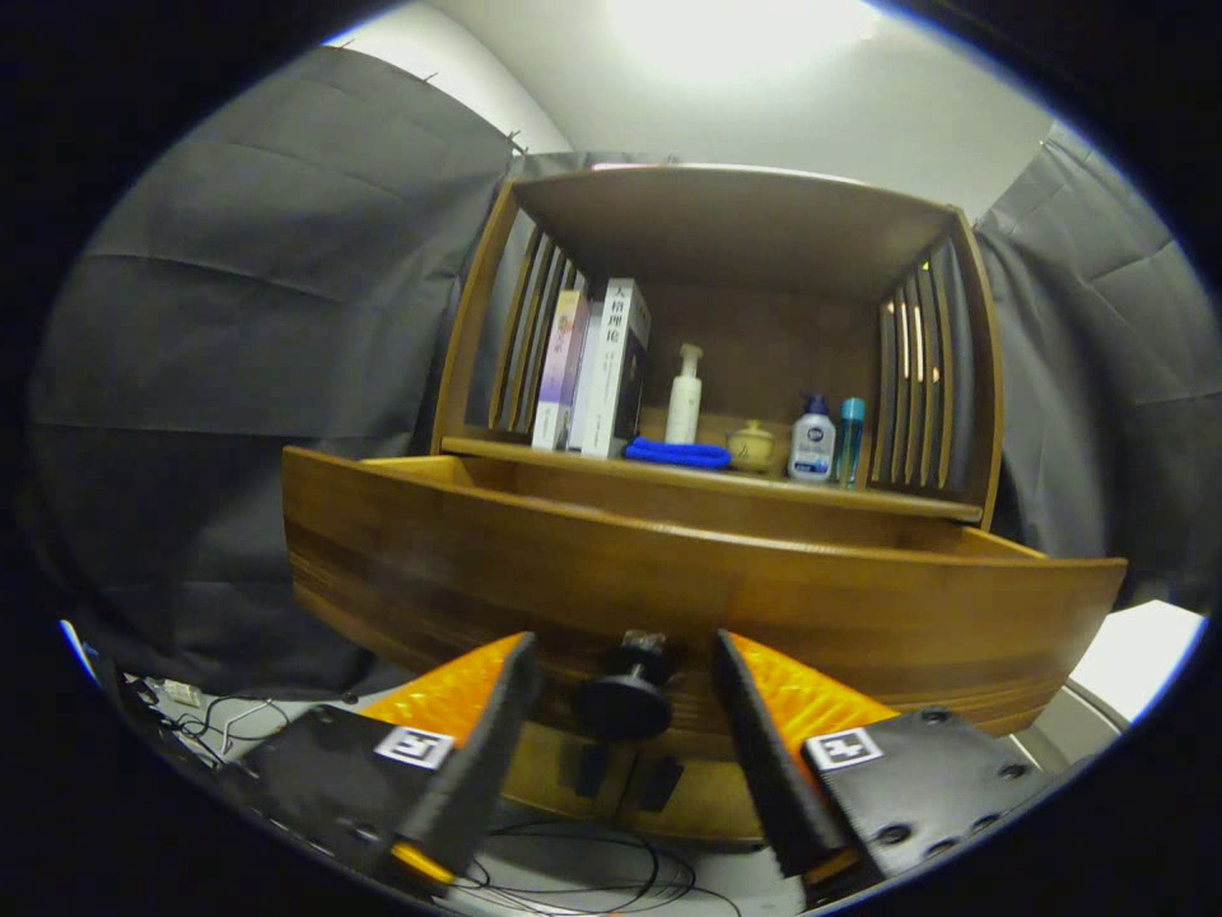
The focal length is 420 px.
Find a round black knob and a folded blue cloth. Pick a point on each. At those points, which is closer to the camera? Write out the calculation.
Round black knob: pixel (626, 698), depth ~ 11.5 cm
Folded blue cloth: pixel (677, 454), depth ~ 53.0 cm
Comparison: 11.5 < 53.0
Closer: round black knob
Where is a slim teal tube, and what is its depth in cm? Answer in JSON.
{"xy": [849, 441], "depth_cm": 55.0}
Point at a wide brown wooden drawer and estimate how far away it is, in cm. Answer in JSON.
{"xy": [703, 599], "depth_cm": 13.8}
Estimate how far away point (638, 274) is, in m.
0.67
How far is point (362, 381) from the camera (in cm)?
77.5
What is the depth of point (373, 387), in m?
0.80
